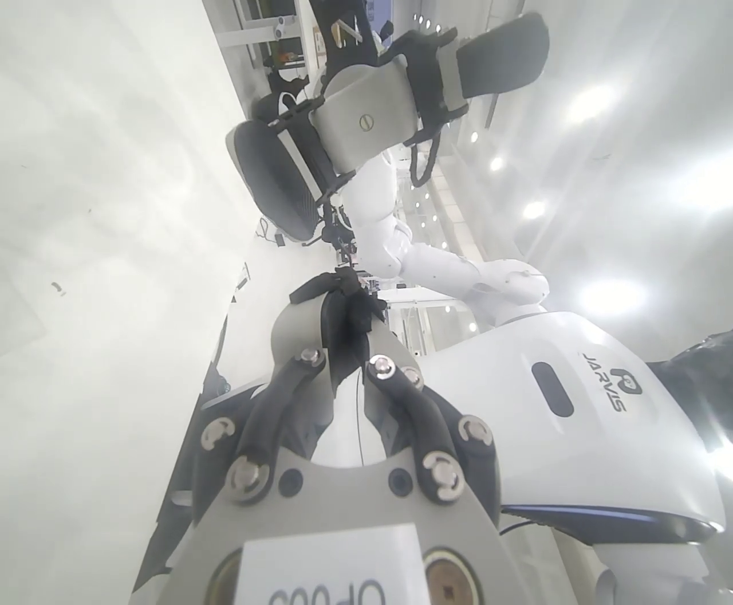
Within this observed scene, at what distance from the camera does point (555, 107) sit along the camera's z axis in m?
3.88

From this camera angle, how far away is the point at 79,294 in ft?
0.73

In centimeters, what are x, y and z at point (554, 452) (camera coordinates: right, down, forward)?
(23.8, 17.9, 30.1)

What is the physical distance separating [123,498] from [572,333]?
22.37 inches

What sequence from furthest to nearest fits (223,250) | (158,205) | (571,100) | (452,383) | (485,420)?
(571,100) → (223,250) → (452,383) → (485,420) → (158,205)

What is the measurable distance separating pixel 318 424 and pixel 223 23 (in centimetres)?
262.8

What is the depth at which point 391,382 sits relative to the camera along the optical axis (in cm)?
8.4

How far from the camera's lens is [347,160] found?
0.525 ft

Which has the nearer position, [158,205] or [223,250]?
[158,205]

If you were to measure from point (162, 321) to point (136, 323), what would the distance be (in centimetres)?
3.5

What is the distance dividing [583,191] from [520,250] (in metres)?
1.34

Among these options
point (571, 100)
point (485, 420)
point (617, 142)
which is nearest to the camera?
point (485, 420)

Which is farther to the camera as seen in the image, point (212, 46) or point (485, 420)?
point (212, 46)

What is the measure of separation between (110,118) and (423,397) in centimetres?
39.0

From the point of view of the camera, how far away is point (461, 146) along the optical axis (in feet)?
18.77

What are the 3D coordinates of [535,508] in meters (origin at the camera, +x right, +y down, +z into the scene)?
(0.227, 0.258, 0.317)

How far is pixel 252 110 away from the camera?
208.8cm

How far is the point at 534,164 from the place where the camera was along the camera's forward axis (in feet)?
14.23

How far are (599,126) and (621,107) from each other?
0.26 metres

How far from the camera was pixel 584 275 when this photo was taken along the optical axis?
153.01 inches

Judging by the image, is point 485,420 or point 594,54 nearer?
point 485,420

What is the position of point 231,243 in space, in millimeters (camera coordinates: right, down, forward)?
(-223, -105, 470)

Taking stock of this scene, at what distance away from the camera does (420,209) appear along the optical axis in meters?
5.96
